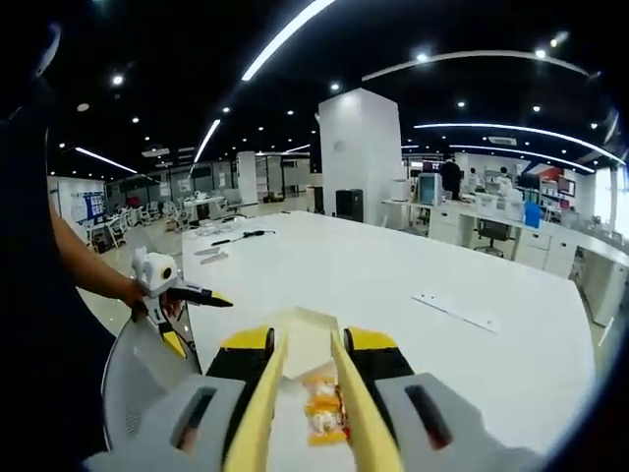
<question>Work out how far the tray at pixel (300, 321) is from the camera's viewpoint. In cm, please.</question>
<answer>roughly 48.8 centimeters</answer>
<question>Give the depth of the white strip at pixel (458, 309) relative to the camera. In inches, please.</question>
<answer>roughly 18.0 inches</answer>
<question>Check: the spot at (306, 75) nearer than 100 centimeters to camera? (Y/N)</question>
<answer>N</answer>
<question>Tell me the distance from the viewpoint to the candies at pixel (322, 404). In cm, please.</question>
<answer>roughly 25.7 centimeters</answer>
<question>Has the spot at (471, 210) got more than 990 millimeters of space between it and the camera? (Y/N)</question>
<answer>Y</answer>
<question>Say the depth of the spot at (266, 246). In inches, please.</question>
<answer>roughly 42.9 inches</answer>
